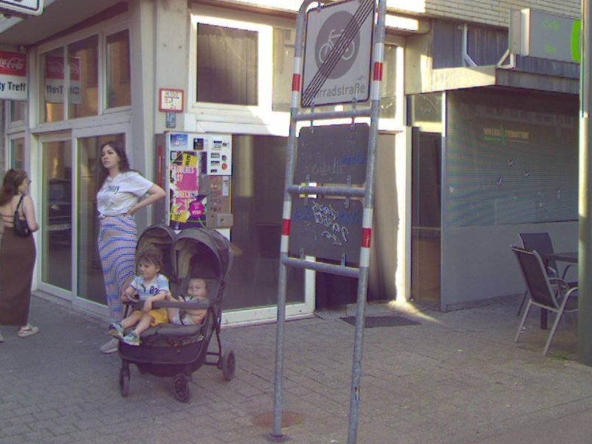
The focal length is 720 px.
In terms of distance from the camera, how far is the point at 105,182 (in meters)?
6.04

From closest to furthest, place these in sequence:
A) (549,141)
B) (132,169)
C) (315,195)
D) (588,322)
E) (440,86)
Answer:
1. (315,195)
2. (132,169)
3. (588,322)
4. (440,86)
5. (549,141)

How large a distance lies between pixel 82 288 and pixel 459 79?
5305 mm

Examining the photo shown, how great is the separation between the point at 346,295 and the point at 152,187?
3217 mm

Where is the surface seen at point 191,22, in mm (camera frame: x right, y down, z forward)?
(-1033, -1879, 6921)

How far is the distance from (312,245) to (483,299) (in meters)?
5.19

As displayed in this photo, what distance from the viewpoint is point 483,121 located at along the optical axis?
8831 millimetres

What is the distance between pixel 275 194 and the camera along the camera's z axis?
14.4 feet

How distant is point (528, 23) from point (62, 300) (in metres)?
6.00

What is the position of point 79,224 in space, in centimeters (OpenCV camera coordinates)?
(-246, 2, 803)

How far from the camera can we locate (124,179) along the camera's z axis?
5.99 m

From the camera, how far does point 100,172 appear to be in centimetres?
608

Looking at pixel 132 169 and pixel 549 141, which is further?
pixel 549 141

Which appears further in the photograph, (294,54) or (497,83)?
(497,83)

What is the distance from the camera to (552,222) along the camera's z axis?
984 cm

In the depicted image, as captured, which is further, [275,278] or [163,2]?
[163,2]

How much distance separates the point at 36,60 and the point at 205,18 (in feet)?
10.8

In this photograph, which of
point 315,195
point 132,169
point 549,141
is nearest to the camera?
point 315,195

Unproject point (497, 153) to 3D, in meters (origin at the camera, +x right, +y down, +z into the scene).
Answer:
(2.45, -0.82, 9.00)

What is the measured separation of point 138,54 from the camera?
6.47 meters

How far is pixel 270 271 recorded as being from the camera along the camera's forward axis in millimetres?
4380

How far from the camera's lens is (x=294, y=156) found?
4.34 m

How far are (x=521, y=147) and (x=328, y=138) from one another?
5743mm
